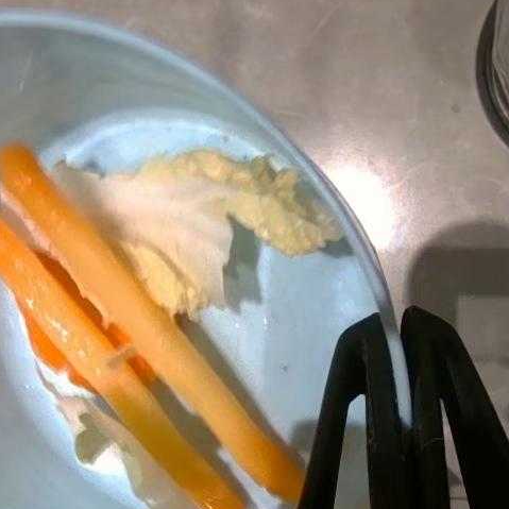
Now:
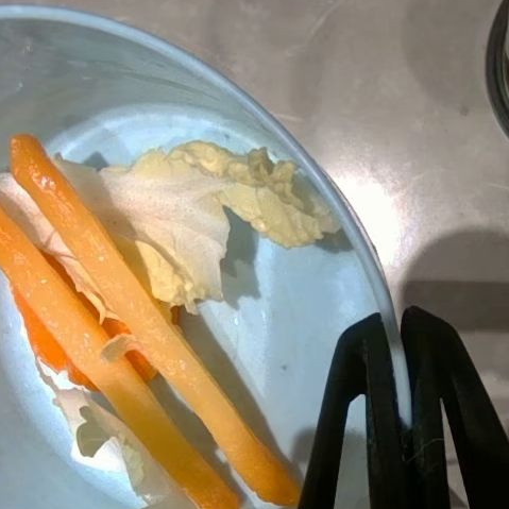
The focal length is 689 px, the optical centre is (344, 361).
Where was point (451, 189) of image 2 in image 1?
[443, 182]
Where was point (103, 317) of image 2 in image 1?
moved
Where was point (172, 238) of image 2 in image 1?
moved
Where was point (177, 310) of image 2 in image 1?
moved
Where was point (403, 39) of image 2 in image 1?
[399, 41]
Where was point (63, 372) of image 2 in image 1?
moved
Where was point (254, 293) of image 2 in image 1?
moved
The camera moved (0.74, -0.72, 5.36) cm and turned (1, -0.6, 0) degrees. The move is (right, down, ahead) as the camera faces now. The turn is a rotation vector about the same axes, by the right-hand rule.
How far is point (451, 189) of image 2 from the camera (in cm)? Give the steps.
Same point in image 1: (443, 182)
Lens distortion: small
Corrected for the turn = (443, 182) rotated by (-1, 0.6, 0) degrees = (450, 195)
Parallax in y = 195 − 189 = 6 px, too small to triangulate
Depth by eye ≈ 70.9 cm
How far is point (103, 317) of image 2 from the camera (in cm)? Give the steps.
Same point in image 1: it moved, so can't triangulate
Depth by eye ≈ 14.3 cm
